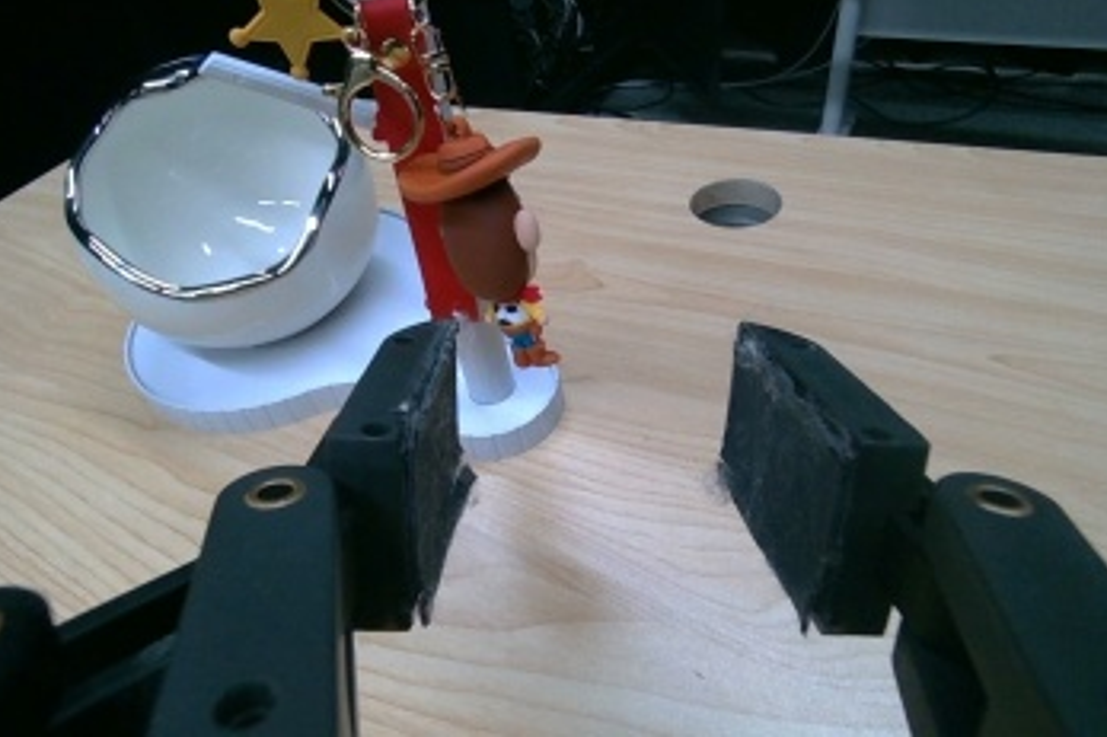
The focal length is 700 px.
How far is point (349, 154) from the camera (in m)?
0.304
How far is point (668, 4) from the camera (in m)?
1.737
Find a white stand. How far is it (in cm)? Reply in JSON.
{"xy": [221, 390], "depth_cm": 32.1}
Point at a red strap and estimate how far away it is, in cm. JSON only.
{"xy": [387, 14], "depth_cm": 17.3}
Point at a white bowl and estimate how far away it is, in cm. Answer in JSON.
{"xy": [221, 218], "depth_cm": 36.1}
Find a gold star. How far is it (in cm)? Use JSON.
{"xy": [291, 23], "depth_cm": 17.5}
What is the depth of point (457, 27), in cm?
145.4
